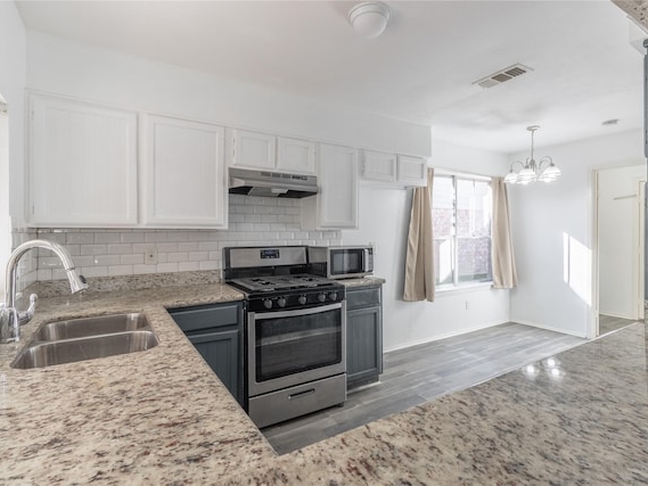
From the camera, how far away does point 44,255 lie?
88.3 inches

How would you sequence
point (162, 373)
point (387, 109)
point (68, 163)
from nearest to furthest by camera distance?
point (162, 373) → point (68, 163) → point (387, 109)

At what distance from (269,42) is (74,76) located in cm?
122

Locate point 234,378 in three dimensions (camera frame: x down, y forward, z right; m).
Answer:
(0.89, 2.25, -0.59)

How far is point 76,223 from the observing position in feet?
6.94

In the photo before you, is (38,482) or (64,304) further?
(64,304)

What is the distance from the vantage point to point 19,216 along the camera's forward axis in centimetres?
186

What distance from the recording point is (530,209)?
4.92 metres

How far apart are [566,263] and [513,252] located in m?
0.68

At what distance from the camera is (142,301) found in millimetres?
2090

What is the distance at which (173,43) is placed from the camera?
2.14 m

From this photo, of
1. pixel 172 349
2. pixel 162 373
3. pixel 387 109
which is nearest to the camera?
pixel 162 373

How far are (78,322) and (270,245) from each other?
1.60m

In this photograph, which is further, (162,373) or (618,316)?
(618,316)

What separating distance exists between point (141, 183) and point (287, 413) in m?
1.88

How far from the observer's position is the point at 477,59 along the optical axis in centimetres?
230

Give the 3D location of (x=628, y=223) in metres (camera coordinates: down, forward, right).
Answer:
(-0.30, 5.24, 4.68)

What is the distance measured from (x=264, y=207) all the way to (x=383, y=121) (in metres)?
1.44

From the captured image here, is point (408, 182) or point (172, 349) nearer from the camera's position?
point (172, 349)

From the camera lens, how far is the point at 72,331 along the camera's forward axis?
1712 mm

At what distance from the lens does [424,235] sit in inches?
159

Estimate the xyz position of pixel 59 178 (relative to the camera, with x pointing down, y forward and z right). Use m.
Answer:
(-0.39, 2.07, -1.60)

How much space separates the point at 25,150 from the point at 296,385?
2.23 meters
